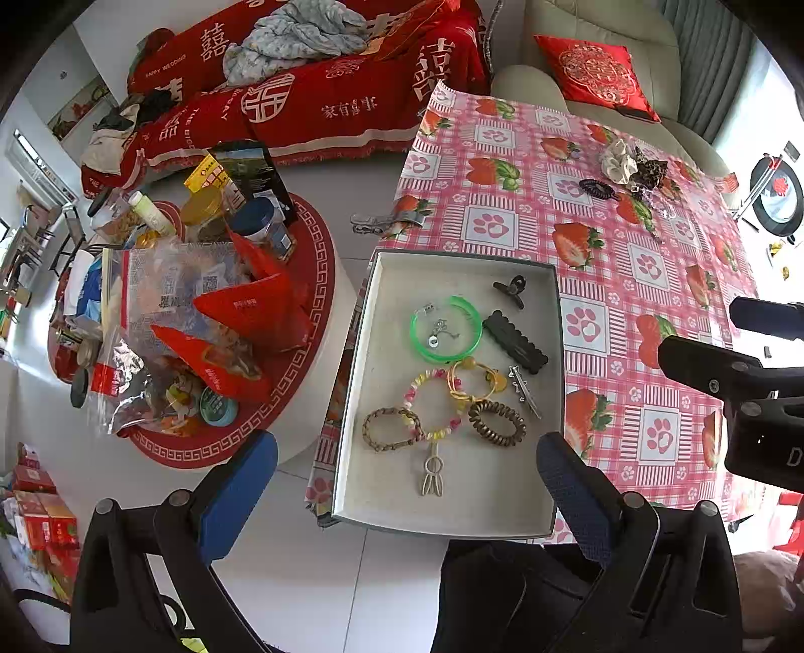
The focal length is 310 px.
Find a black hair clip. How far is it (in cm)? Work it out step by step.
Pixel: (515, 342)
Edges: (487, 317), (541, 368)
Size in pixels = √((541 - 487)² + (368 - 317)²) = 74 px
Actual size ≈ 8.0 cm
Distance = focal length × actual size / size in pixels = 310 × 8.0 / 74 = 33.5 cm
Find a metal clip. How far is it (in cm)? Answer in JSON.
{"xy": [382, 221], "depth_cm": 41.5}
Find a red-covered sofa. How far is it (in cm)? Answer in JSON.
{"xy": [312, 101], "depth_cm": 89.3}
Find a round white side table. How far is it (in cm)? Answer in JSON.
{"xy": [322, 282], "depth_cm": 61.3}
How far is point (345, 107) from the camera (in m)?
0.915
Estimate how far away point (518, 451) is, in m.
0.283
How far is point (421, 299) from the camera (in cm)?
35.2
